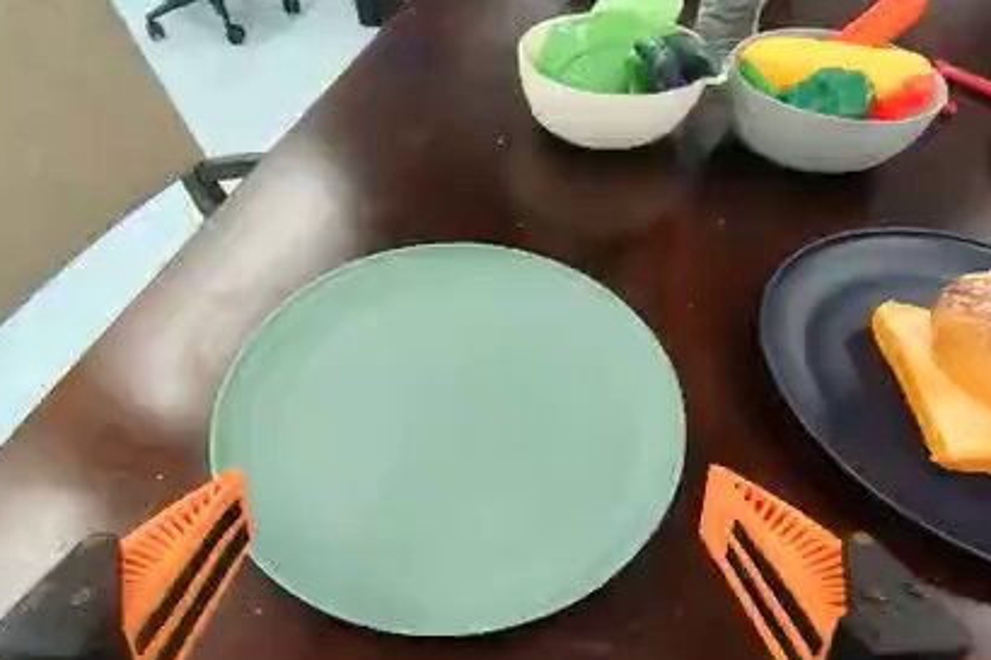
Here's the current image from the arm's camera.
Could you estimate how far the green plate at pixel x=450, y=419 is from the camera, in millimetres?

Looks like 328 mm.

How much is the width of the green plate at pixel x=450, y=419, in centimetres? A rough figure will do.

My estimate is 25 cm.

